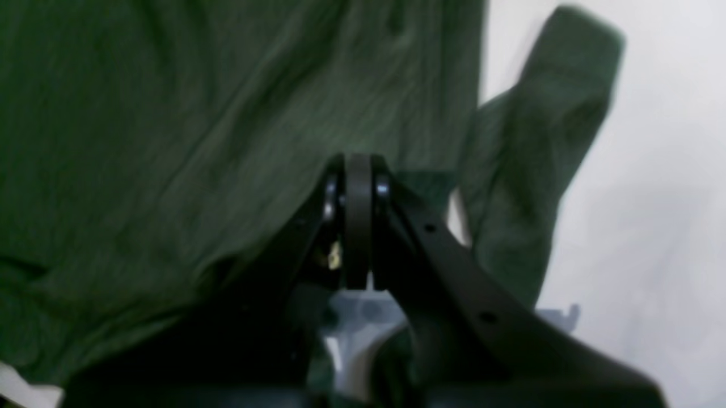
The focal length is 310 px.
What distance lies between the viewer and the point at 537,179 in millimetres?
133

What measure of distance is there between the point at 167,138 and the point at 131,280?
0.076 meters

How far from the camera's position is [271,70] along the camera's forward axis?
0.428ft

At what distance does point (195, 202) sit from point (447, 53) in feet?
0.428

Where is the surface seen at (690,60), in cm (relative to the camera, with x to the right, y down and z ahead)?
(13.3, -5.8, 12.4)

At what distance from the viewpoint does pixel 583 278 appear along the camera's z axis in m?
0.148

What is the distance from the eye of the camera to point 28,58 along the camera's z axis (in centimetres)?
13.7

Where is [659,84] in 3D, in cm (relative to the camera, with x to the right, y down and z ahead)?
(12.2, -4.9, 12.6)

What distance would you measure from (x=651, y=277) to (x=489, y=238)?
0.082 meters

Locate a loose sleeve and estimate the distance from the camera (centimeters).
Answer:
[544, 141], 12.9 centimeters

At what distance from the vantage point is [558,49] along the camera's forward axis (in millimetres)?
123

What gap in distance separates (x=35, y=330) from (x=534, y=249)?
0.264 m

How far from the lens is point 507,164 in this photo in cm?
13.5

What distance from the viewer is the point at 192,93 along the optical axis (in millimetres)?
135

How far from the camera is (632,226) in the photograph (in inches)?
5.55
